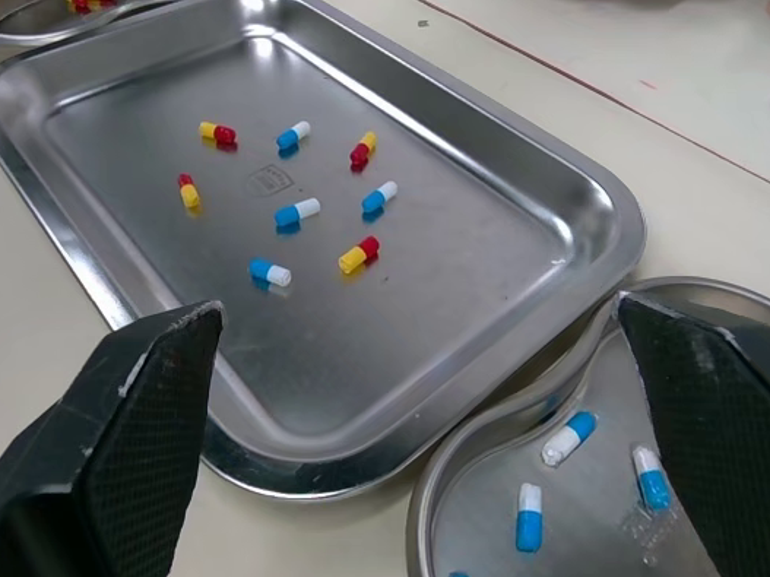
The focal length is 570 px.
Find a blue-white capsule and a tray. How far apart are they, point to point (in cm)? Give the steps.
Blue-white capsule: pixel (650, 475), depth ≈ 18.3 cm
Tray: pixel (615, 568), depth ≈ 17.0 cm
Offset in the image plane ≈ 2.9 cm
Depth offset = 18.3 - 17.0 = 1.3 cm
Total distance = √(offset in the image plane² + depth offset²) = √(2.9² + 1.3²) = 3.2 cm
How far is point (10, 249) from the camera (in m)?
0.249
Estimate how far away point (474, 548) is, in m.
0.173
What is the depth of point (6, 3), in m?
0.381
